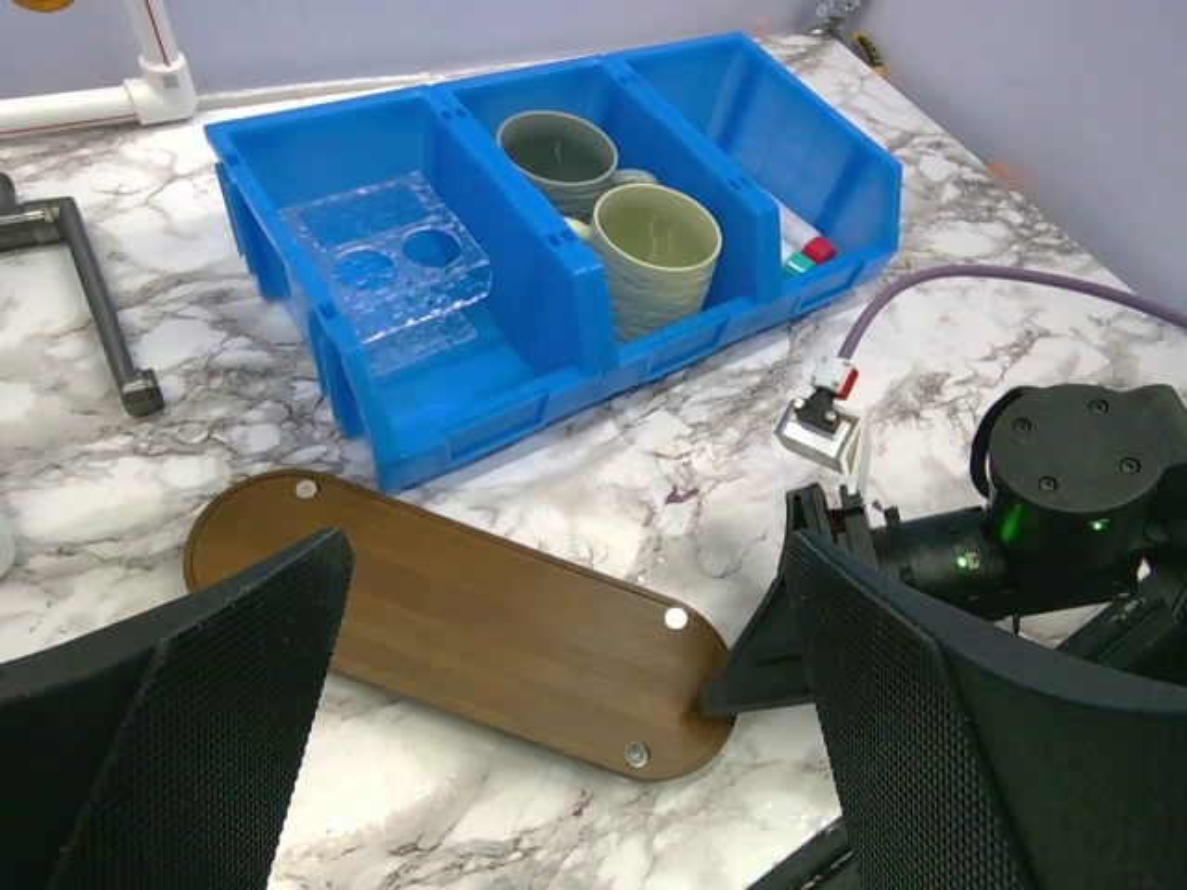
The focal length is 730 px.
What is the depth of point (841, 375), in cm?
38.4
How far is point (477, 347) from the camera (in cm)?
52.6
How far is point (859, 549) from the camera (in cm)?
34.6
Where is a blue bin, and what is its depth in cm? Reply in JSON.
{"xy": [711, 115], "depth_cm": 67.8}
